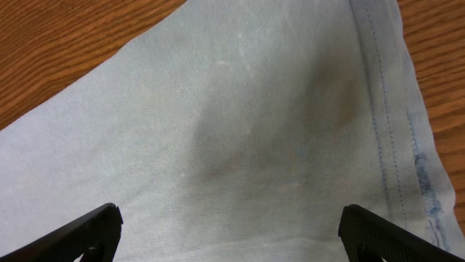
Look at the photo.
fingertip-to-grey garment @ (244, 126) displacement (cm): 0.8 to the right, then 1.3 up, then 6.2 forward
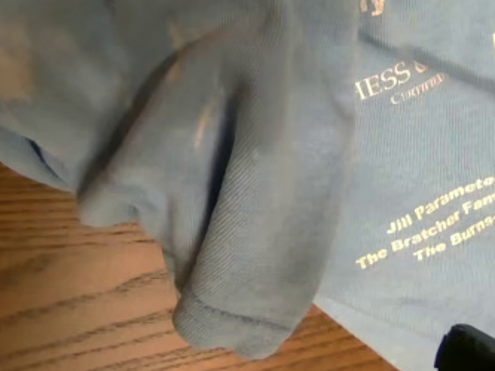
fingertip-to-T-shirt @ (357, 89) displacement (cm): 4.6 to the right, then 2.9 up, then 7.7 forward
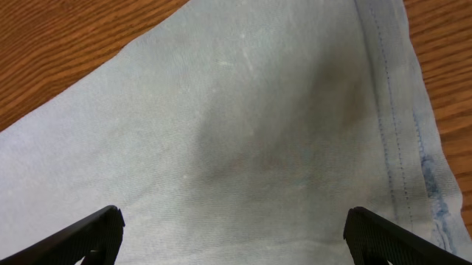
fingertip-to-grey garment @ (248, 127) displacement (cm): 0.8 to the right, then 1.3 up, then 6.2 forward
